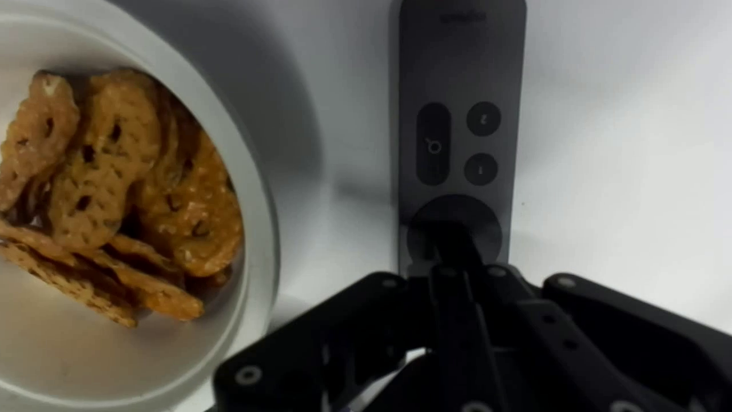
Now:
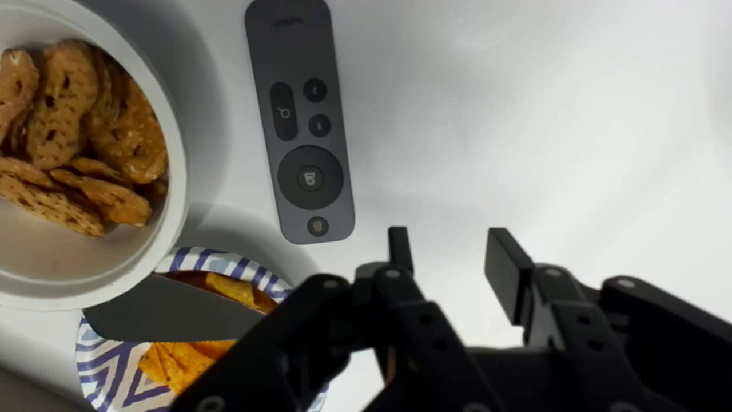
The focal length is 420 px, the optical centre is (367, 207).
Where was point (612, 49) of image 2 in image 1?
out of view
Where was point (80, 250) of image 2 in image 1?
[101, 343]
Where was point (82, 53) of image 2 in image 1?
[144, 94]
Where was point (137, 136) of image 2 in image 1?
[200, 209]
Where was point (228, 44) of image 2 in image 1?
[338, 93]
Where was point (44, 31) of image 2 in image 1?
[96, 56]
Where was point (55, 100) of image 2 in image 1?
[96, 154]
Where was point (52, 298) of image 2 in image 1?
out of view
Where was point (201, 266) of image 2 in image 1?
hidden
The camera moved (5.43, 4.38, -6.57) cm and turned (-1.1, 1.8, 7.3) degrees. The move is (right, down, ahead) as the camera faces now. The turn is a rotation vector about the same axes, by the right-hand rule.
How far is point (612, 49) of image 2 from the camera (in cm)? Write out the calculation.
In image 1: out of view, so can't triangulate
Depth by eye: about 23.8 cm
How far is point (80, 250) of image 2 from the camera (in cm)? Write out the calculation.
In image 1: (101, 343)
Lens distortion: small
Without the rotation = (101, 343) rotated by (1.1, -1.8, -7.3) degrees = (103, 371)
Shift in y = 371 - 250 = 121 px
Pixels from centre = 371 - 207 = 164 px
Depth = (focal length * move down - pixels from centre * move ahead) / shift = (420 * 4.38 - 164 * (-6.57)) / 121 = (1839.6 - (-1077.48)) / 121 = 2917.08 / 121 = 24.1 cm
